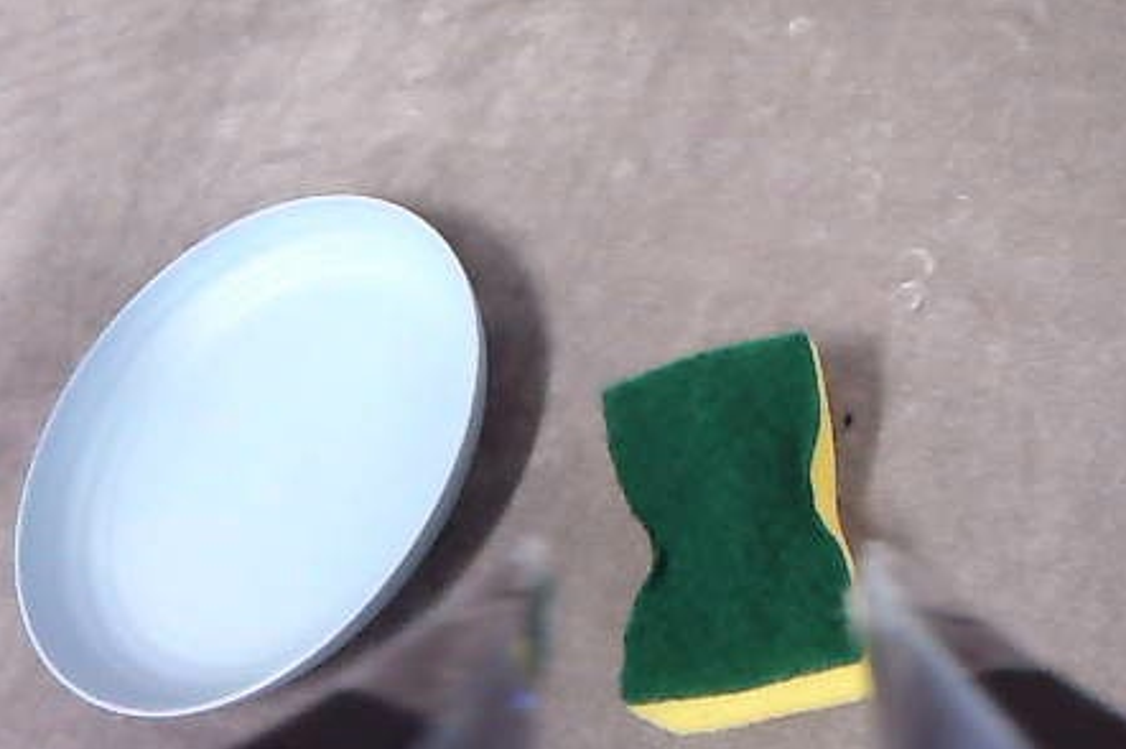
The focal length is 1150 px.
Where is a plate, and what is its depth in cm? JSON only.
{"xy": [248, 464], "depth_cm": 42.7}
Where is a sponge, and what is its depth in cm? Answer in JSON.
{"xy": [742, 640], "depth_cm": 29.2}
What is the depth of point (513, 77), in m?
0.48
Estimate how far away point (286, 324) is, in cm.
45.5
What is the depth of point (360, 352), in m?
0.43
